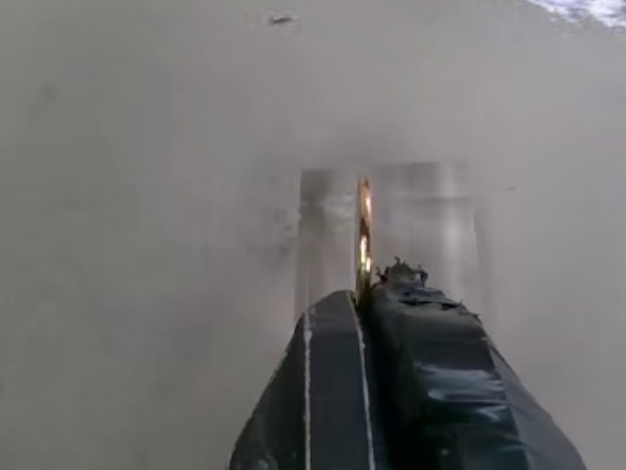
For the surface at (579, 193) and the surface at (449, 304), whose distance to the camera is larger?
The surface at (579, 193)
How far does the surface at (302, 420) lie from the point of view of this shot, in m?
0.064 m
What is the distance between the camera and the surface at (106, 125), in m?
0.132 m
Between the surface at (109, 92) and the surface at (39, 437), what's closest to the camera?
The surface at (39, 437)
